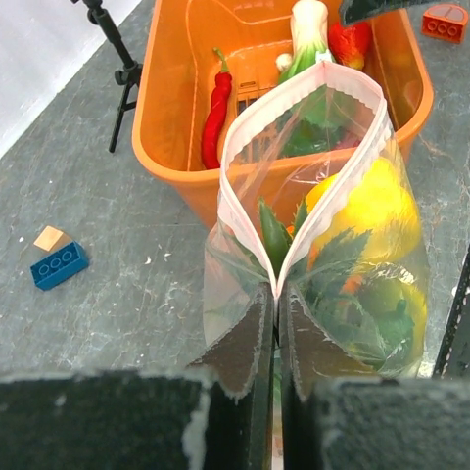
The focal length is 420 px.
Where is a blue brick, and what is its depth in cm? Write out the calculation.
Pixel: (64, 263)
Edges: (34, 281), (83, 252)
Span in the image = sqrt((83 - 34)**2 + (281 - 252)**2) = 57 px
Real span ~ 6.9 cm
Distance = focal length * real span / span in the image = 420 * 6.9 / 57 = 50.8 cm
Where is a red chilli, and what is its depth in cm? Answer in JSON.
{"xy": [219, 98], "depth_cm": 59.1}
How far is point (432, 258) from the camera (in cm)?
46.3
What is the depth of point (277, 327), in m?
0.112
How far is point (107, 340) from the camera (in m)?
0.482
